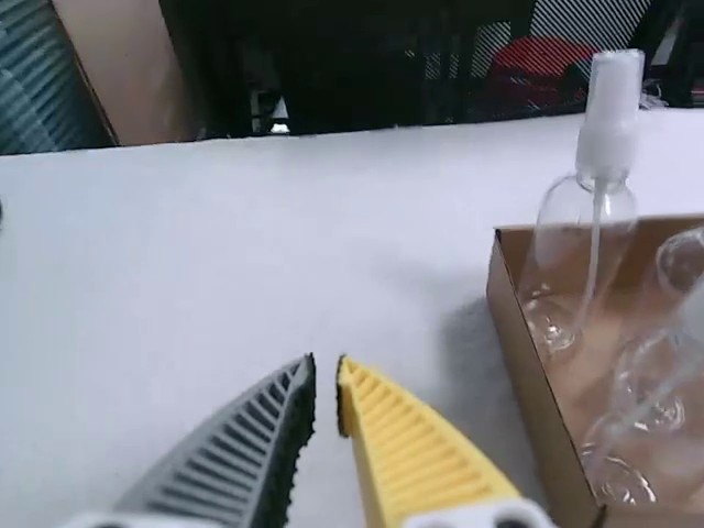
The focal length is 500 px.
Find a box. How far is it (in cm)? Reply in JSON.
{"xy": [558, 422], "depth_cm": 21.0}
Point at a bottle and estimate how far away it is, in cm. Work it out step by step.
Position in the image: (587, 217)
Opposite edges: (548, 191), (636, 220)
Size in the image = √((636 - 548)² + (220 - 191)²) = 93 px
True size ≈ 4.1 cm
Distance = focal length × true size / size in the image = 500 × 4.1 / 93 = 22.0 cm
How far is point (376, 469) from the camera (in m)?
0.092
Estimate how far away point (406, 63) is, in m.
0.637
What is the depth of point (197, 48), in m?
1.674
